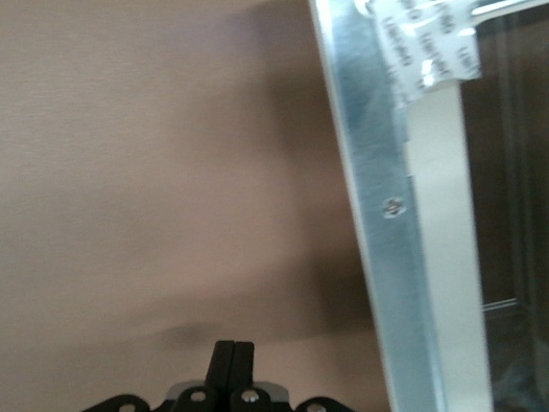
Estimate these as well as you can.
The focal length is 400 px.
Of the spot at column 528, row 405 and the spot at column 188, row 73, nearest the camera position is the spot at column 188, row 73.
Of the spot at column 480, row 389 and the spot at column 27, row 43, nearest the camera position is the spot at column 27, row 43.
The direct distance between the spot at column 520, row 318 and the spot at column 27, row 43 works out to 24.1 cm.
